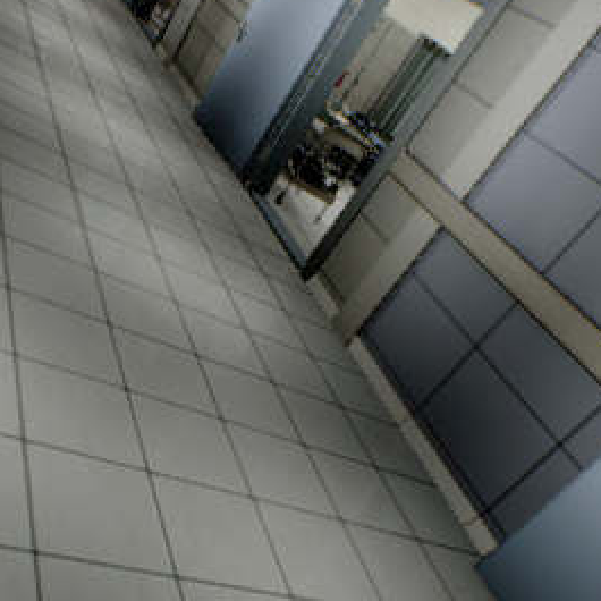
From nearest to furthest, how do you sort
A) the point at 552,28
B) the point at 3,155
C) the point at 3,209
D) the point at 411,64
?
1. the point at 3,209
2. the point at 3,155
3. the point at 552,28
4. the point at 411,64

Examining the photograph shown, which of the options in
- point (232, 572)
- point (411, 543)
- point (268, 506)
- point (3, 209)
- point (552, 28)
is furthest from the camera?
point (552, 28)

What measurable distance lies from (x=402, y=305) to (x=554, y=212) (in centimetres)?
104

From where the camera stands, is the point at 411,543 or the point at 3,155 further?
the point at 3,155

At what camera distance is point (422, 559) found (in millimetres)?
3343

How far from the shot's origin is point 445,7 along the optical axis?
10.9m

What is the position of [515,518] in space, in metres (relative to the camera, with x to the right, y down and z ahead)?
(1.07, 1.11, 3.72)

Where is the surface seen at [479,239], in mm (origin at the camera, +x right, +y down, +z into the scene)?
(989, -295, 4582)

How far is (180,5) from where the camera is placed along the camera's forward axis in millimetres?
10295

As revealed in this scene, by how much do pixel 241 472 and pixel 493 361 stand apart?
1792 mm

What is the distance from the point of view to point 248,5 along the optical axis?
27.9 ft

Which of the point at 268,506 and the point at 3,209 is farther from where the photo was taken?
the point at 3,209

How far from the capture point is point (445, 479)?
4103 millimetres

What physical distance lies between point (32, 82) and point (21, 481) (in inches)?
179

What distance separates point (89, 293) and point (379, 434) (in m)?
1.84

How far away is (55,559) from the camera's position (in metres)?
1.98

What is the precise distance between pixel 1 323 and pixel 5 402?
515 mm

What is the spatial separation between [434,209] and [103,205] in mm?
2077

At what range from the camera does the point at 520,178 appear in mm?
4609

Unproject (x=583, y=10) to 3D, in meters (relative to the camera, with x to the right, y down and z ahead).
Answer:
(1.48, -1.49, 4.70)

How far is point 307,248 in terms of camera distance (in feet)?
22.1

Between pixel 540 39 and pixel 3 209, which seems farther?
pixel 540 39

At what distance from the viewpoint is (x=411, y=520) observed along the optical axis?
3598 mm
